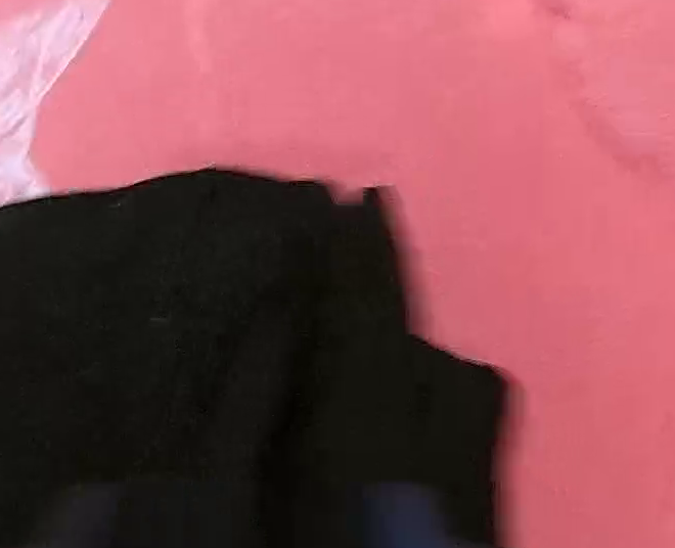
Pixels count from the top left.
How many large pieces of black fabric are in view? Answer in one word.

One

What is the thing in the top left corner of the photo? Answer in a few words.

Crinkled, whitish, plastic-like material

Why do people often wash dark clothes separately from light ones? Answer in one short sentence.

Dye from dark clothes can run and stain lighter ones.

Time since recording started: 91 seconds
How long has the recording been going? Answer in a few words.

91 seconds

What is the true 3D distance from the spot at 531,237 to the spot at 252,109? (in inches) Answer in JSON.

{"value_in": 5.3}

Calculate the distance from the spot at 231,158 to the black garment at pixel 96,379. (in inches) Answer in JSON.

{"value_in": 4.5}

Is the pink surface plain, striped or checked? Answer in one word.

Plain

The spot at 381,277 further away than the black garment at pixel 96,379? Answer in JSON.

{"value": true}

